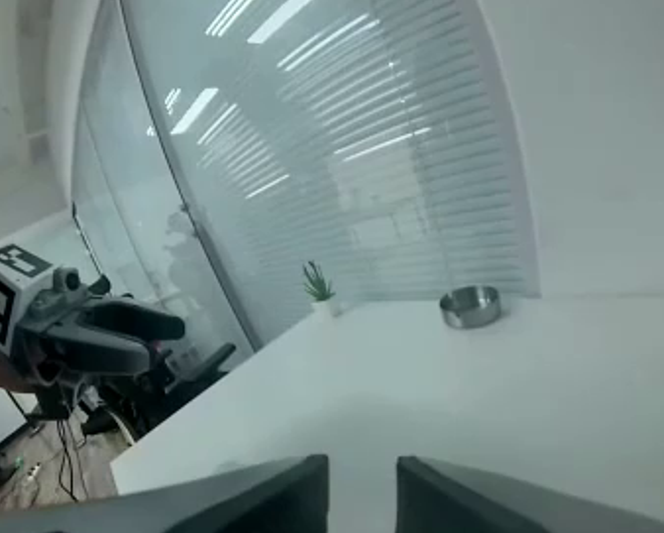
From where the picture was taken, pixel (171, 120) is about 38.8in away.
The distance from the camera to pixel (236, 258) comes out to 40.9in.
The distance from the camera to pixel (346, 117) is 23.4in.
Pixel (545, 213) is at a depth of 16.1in.
